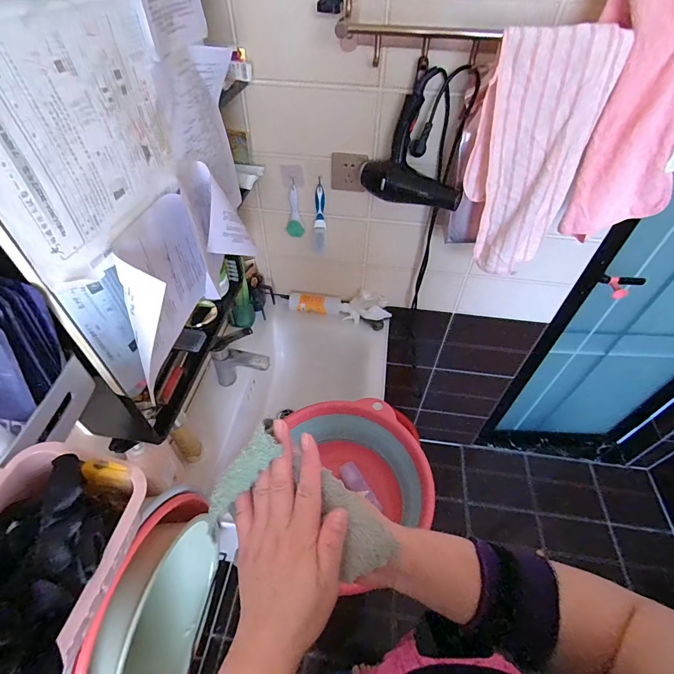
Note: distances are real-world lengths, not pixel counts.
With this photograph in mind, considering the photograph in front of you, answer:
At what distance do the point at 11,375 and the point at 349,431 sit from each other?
64.2 cm

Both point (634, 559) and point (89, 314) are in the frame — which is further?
point (634, 559)

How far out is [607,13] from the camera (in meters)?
0.59

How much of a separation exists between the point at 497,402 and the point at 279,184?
121.7 centimetres

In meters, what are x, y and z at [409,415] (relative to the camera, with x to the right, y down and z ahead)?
(0.347, 0.373, 1.744)

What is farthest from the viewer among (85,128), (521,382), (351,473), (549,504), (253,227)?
(549,504)

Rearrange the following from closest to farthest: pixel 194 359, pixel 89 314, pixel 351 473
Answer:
pixel 89 314
pixel 194 359
pixel 351 473

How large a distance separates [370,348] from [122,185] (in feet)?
2.82

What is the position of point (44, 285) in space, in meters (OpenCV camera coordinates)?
(-0.270, -0.047, 0.338)

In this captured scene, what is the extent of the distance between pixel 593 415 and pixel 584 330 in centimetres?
63.7

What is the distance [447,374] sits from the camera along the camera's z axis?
4.927 feet

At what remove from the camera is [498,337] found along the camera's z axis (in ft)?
4.15

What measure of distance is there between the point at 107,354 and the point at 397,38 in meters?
0.76

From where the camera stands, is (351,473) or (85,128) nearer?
(85,128)

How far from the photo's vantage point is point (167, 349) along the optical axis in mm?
555

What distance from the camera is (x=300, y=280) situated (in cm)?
117.2

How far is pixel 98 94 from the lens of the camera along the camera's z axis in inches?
14.10

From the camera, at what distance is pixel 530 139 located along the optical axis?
653 millimetres

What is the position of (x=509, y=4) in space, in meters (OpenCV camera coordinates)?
(0.307, -0.594, 0.655)

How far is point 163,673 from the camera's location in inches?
25.28

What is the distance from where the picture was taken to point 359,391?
3.461 ft

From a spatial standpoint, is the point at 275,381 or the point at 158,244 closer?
the point at 158,244

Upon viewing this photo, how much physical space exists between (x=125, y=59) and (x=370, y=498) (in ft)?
2.68
